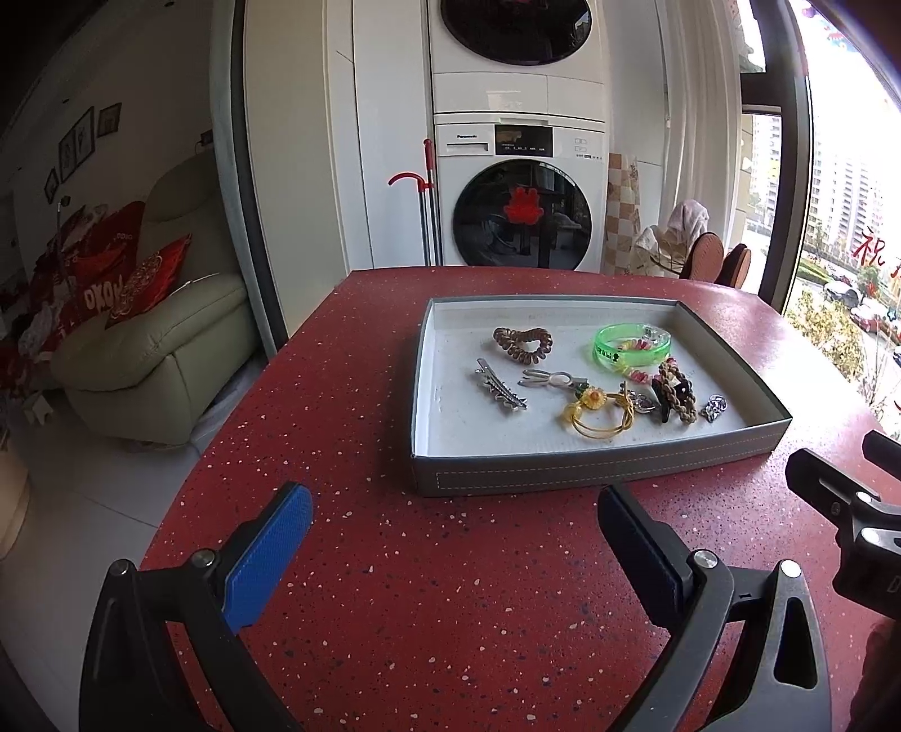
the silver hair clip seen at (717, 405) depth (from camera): 9.0 in.
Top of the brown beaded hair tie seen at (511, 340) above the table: 1.1 in.
